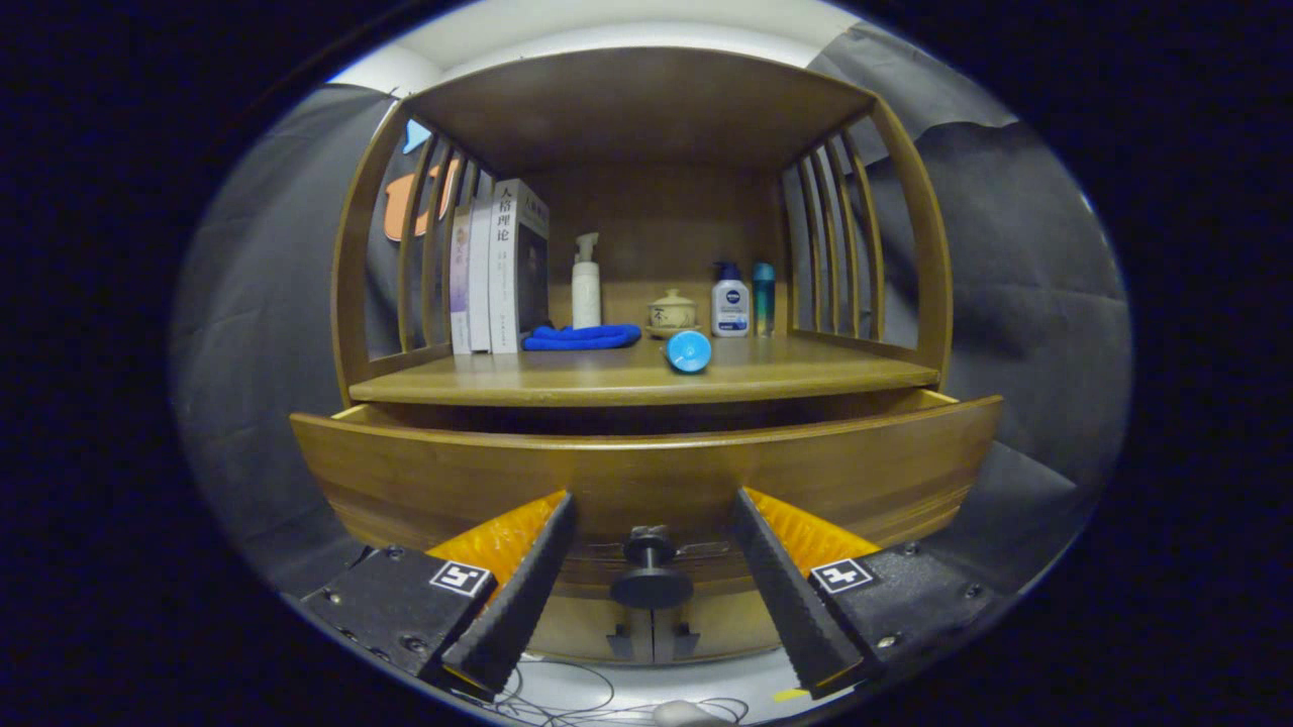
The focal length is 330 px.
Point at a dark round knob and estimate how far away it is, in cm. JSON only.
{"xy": [651, 578], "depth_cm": 10.0}
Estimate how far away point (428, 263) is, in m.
0.314
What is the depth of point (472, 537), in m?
0.089
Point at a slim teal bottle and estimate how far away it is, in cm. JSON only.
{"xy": [764, 299], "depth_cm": 52.3}
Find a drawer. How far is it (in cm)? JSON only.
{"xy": [424, 475], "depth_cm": 13.5}
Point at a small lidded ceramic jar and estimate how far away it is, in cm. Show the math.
Pixel: (672, 311)
Opposite edges: (647, 321), (696, 304)
Span in the image = √((696 − 647)² + (321 − 304)²) = 52 px
Actual span ≈ 7.7 cm
Distance = focal length × actual span / span in the image = 330 × 7.7 / 52 = 48.9 cm
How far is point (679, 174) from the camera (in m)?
0.483
